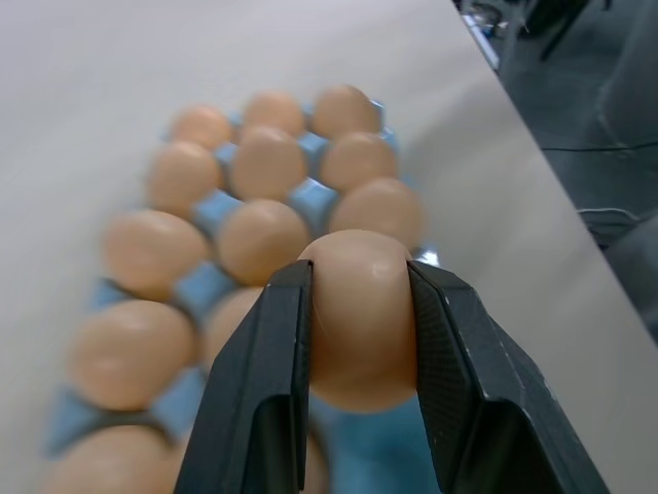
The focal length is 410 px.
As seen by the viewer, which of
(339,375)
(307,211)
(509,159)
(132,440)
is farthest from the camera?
(509,159)

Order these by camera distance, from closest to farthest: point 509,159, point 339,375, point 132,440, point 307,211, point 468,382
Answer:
1. point 468,382
2. point 339,375
3. point 132,440
4. point 307,211
5. point 509,159

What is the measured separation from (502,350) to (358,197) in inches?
3.98

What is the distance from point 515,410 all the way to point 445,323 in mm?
17

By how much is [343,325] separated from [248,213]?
82 mm

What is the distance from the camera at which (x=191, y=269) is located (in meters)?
0.15

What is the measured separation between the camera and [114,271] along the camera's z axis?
6.02 inches

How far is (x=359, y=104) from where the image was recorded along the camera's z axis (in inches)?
8.28

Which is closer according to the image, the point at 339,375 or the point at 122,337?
the point at 339,375

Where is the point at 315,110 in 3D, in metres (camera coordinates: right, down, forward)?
(-0.007, -0.074, 0.216)

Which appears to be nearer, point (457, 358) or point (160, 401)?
point (457, 358)

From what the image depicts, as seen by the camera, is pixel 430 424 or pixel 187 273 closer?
pixel 430 424

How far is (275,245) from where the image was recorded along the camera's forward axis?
14.8cm

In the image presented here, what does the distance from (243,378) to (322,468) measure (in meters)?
0.06

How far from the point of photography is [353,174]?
0.571ft

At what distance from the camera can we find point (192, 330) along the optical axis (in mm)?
140

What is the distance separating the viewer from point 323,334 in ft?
0.28

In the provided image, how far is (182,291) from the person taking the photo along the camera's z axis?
147 millimetres

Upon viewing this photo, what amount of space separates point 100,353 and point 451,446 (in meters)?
0.12

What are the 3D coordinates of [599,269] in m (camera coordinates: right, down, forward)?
(0.132, 0.010, 0.196)

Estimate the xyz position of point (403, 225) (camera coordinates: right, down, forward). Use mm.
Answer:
(28, -8, 152)

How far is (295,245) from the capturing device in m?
0.15

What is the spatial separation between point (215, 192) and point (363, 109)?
0.293 ft
